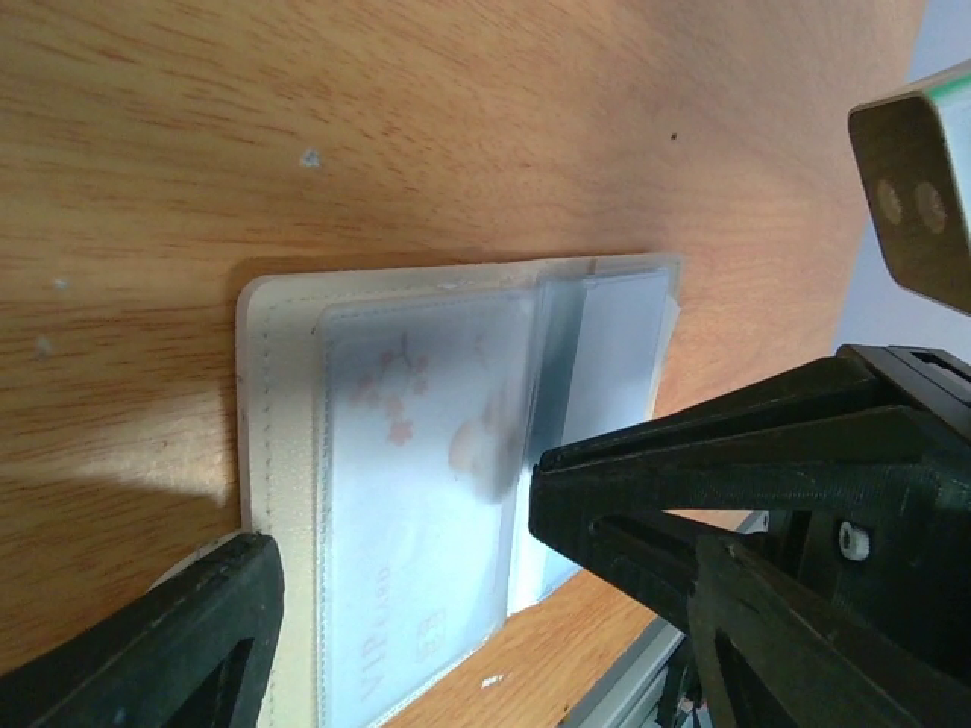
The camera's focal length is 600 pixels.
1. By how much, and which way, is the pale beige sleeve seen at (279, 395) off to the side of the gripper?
Left by 0.032m.
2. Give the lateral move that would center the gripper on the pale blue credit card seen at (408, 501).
Left by 0.016m.
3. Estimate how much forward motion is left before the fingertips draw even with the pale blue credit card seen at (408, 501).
0.025m.
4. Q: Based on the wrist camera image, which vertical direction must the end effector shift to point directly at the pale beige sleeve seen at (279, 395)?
Up.
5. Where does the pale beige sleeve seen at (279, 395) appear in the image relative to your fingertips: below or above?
Above.
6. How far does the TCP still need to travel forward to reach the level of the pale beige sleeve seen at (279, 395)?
0.010m.
